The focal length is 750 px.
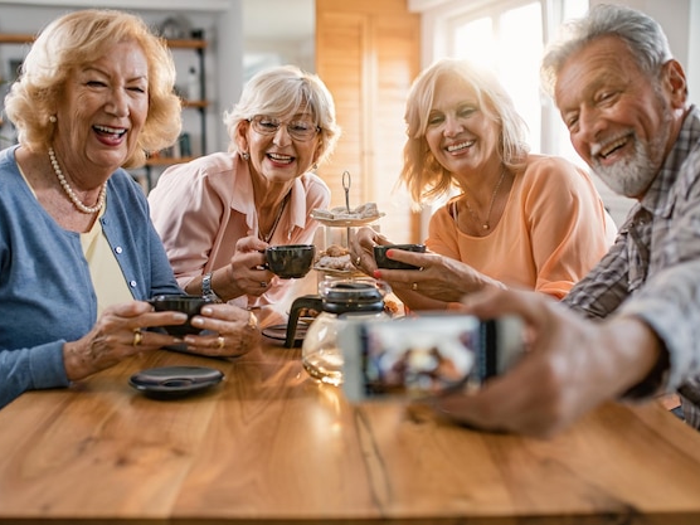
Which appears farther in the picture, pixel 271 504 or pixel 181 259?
pixel 181 259

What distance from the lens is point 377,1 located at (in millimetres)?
6099

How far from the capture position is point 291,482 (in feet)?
2.92

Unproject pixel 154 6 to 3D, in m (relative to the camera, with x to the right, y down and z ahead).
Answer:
(-1.65, -2.15, 6.37)

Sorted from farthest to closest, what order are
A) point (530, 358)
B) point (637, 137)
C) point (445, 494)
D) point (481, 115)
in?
1. point (481, 115)
2. point (637, 137)
3. point (445, 494)
4. point (530, 358)

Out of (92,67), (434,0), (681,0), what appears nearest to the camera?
(92,67)

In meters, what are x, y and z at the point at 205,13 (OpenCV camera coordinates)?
(-1.29, -2.24, 6.78)

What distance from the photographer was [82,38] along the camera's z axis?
1.70m

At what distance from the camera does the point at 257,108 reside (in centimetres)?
260

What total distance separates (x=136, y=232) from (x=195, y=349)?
1.97 feet

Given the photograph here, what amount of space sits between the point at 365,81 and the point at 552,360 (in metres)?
5.66

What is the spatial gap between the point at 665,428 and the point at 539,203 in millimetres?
1160

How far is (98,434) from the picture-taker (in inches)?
42.3

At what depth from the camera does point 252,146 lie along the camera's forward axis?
264 centimetres

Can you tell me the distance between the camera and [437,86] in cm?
237

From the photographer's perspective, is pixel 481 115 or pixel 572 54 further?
pixel 481 115

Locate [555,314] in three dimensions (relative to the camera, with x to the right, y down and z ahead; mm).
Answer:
(197, 49, 719)

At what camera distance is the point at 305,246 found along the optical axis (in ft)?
5.57

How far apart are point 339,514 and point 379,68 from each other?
569 centimetres

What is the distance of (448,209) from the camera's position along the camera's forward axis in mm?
2513

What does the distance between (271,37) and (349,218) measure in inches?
164

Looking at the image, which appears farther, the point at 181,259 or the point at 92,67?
the point at 181,259

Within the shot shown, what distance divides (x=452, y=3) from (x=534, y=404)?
555cm
